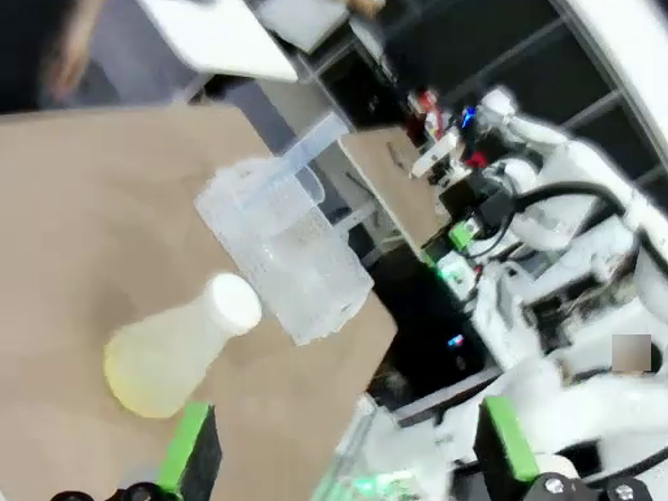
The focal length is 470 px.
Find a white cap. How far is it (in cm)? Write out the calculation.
Position in the image: (235, 305)
Endpoints: (211, 277), (251, 327)
Size in the image = sqrt((251 - 211)^2 + (327 - 277)^2) = 64 px
True size: about 5.3 cm
Depth = focal length * true size / size in the image = 470 * 5.3 / 64 = 38.9 cm
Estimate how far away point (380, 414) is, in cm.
101.0
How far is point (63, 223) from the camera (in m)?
0.468
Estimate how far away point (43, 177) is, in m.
0.469
